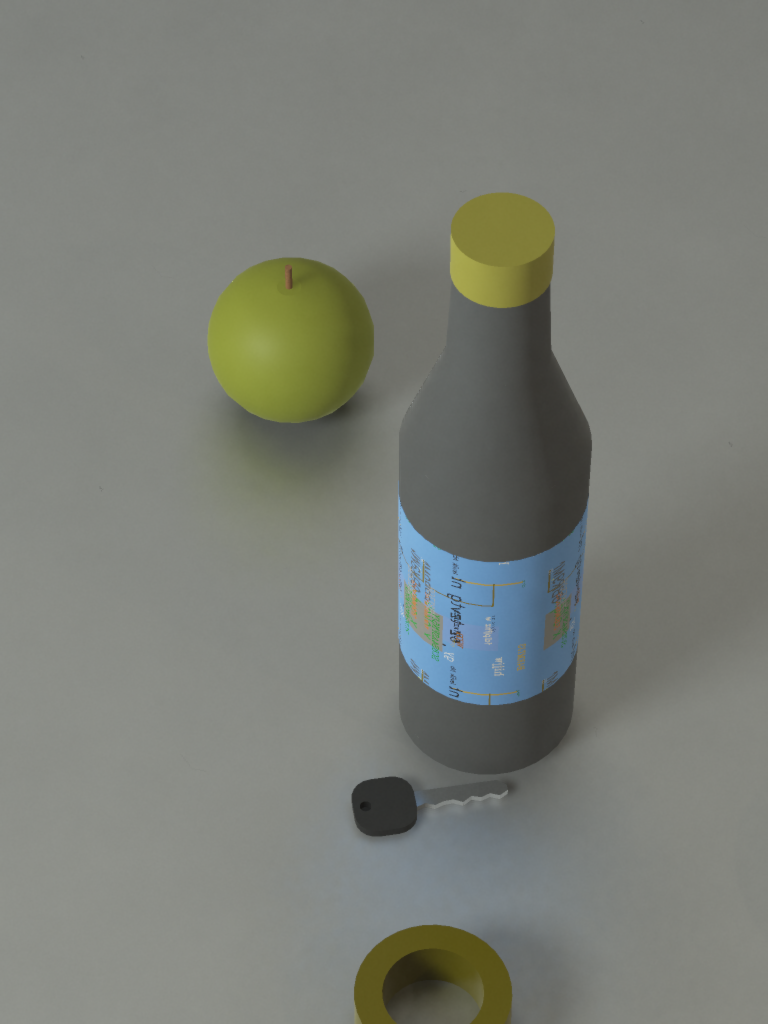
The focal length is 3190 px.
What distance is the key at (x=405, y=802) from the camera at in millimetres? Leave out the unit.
1065
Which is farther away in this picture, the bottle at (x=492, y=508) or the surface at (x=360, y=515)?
surface at (x=360, y=515)
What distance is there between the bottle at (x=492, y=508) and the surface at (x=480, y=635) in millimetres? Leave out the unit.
63
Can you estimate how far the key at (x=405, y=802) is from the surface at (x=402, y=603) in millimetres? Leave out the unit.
72
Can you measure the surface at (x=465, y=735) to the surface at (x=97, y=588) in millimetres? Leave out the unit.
152
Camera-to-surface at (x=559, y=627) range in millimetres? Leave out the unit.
1028
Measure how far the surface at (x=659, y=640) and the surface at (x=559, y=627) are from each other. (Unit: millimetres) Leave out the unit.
93
